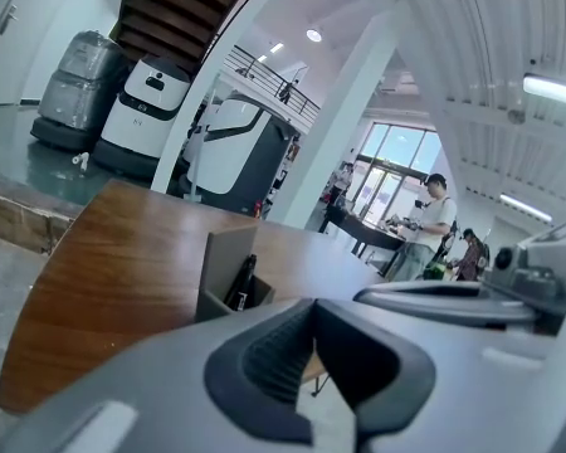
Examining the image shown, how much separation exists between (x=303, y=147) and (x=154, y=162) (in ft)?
4.25

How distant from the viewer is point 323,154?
1191 mm

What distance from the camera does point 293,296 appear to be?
1.312 ft

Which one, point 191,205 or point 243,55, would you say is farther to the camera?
point 243,55

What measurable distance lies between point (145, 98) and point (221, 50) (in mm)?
842

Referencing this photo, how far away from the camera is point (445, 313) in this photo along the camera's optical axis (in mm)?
73

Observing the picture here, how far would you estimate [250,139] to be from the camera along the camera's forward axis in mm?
1347

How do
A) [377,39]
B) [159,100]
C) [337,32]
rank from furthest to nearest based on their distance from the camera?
[337,32]
[159,100]
[377,39]

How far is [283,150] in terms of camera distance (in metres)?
1.50

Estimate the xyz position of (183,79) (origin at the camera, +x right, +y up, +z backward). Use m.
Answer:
(-0.887, 1.203, -1.260)

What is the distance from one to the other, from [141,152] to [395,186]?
266.20 inches

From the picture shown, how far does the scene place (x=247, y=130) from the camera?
131.0 centimetres

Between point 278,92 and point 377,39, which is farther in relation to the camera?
point 278,92

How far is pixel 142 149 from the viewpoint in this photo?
4.503 feet

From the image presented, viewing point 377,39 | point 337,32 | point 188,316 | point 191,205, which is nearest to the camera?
point 188,316

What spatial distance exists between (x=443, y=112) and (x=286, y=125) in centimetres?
231.3

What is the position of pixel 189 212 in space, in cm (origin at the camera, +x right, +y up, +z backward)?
(-27.4, 3.8, -53.4)

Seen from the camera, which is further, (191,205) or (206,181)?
(206,181)

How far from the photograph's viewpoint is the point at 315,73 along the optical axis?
5388 millimetres

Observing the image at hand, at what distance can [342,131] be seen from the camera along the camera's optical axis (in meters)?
1.17

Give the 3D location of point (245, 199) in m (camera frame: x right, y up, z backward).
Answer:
(-0.304, 0.217, -1.533)

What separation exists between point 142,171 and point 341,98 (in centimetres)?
171.5

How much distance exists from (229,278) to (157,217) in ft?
1.10
